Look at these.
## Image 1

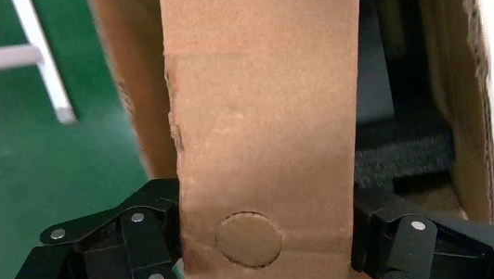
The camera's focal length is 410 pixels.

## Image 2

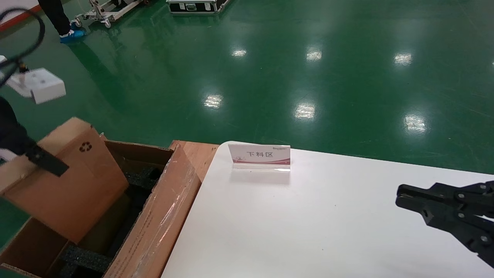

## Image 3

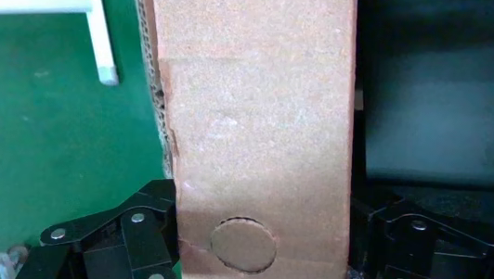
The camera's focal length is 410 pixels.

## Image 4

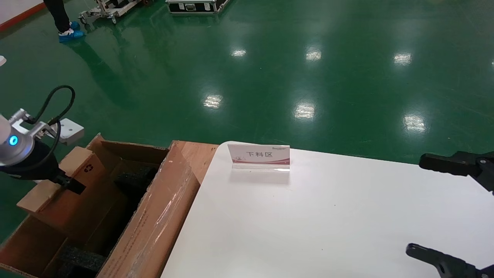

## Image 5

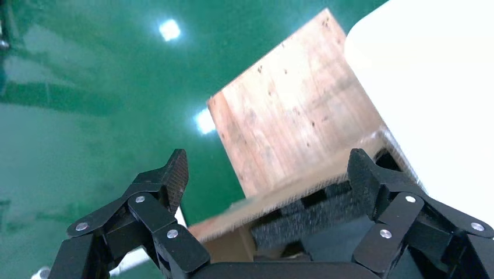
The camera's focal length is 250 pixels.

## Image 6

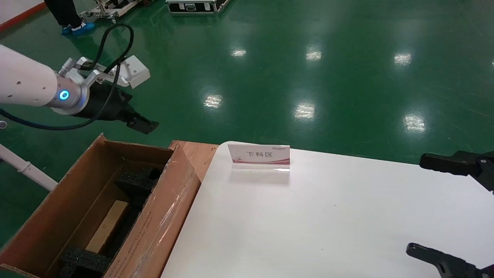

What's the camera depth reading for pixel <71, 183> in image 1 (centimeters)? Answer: About 159 centimeters from the camera.
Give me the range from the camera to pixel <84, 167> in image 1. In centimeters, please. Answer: The camera is 155 centimeters from pixel <84, 167> in image 1.
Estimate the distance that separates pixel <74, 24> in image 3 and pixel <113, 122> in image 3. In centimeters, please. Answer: It's about 36 centimeters.
